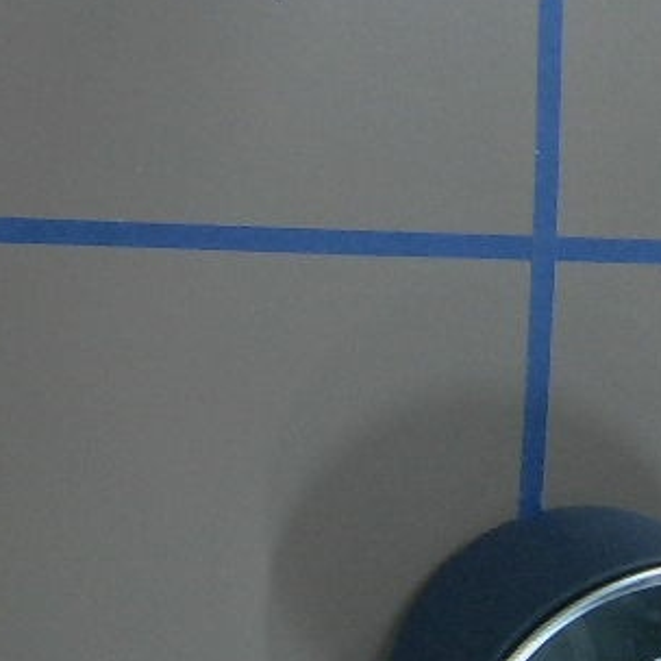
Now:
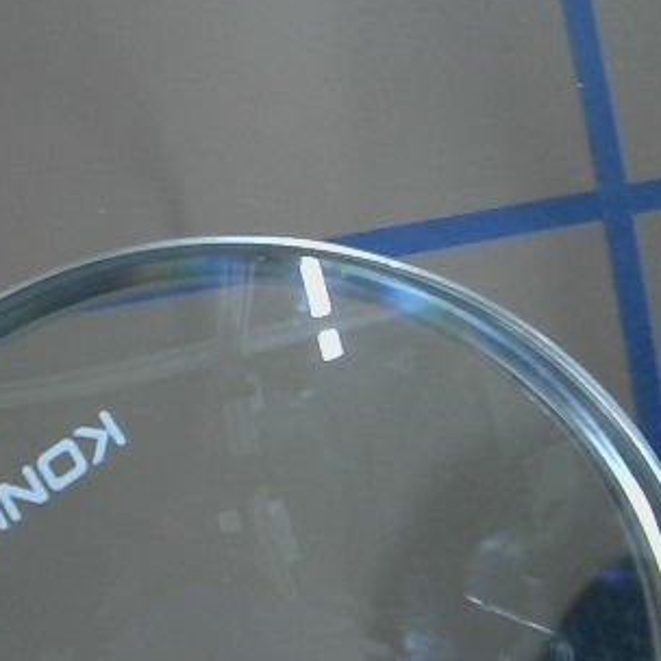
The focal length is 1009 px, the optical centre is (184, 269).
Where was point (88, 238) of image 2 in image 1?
[123, 187]
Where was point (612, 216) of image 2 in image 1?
[539, 258]
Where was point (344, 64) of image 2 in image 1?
[356, 93]
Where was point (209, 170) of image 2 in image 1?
[232, 154]
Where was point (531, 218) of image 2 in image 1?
[476, 247]
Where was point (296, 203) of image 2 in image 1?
[295, 195]
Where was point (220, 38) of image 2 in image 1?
[263, 50]
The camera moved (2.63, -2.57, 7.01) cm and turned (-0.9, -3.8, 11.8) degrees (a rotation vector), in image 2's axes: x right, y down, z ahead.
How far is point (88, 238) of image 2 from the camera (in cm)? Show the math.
In image 1: (123, 187)
Lens distortion: small
Corrected for the turn = (123, 187) rotated by (0.9, 3.8, -11.8) degrees = (172, 179)
Parallax in x = 172 - 88 = 84 px
Pixels from centre = 172 - 184 = -12 px
Depth = (focal length × move right - pixels from centre × move ahead) / parallax = (1009 × 2.63 - (-12) × 7.01) / 84 = (2653.67 - (-84.12)) / 84 = 2737.79 / 84 = 32.6 cm
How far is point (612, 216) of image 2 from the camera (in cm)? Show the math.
In image 1: (539, 258)
Lens distortion: small
Corrected for the turn = (539, 258) rotated by (0.9, 3.8, -11.8) degrees = (604, 160)
Parallax in y = 160 - 216 = -56 px
Pixels from centre = 160 - 269 = -109 px
Depth = (focal length × move down - pixels from centre × move ahead) / parallax = (1009 × (-2.57) - (-109) × 7.01) / (-56) = (-2593.13 - (-764.09)) / (-56) = -1829.04 / (-56) = 32.7 cm
